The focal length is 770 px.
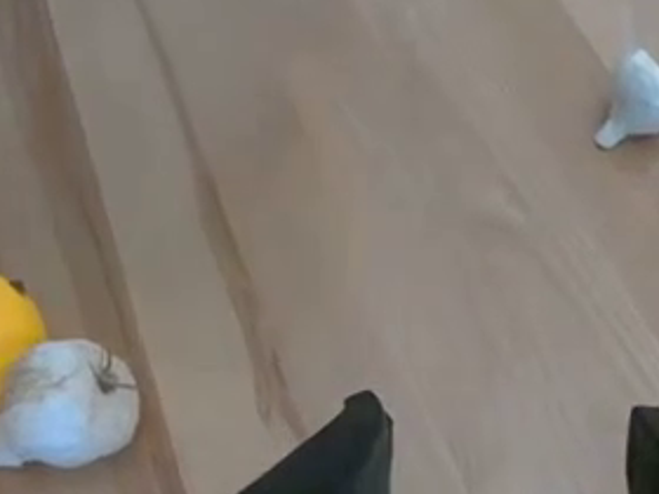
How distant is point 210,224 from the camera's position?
33.7 cm

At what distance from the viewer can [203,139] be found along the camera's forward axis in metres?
0.359

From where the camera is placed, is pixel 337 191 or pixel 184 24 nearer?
pixel 337 191

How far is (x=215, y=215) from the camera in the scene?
0.339 m

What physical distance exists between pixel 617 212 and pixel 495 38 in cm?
10.9

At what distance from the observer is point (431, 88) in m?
0.356

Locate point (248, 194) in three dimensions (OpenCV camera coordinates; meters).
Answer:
(-0.033, -0.022, 0.342)

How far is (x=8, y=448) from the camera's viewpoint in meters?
0.279

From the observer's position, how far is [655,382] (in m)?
0.273

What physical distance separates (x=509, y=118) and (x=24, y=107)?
22.5cm

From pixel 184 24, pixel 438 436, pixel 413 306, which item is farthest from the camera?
pixel 184 24

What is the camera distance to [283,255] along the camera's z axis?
0.324m

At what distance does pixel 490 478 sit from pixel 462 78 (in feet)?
0.608

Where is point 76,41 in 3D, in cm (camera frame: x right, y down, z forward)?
(-12.0, -9.9, 39.9)

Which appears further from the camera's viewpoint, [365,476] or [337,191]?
[337,191]

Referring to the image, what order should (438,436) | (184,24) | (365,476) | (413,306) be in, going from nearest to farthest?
(365,476) → (438,436) → (413,306) → (184,24)

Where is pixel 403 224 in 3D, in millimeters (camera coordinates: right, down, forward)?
(32, -9, 323)

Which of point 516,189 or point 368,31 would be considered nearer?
point 516,189

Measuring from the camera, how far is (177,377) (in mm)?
305

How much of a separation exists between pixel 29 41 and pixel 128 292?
0.505 ft

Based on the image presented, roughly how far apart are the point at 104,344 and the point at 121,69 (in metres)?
0.141

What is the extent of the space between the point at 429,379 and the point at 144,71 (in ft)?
0.672

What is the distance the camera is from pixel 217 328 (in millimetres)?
313
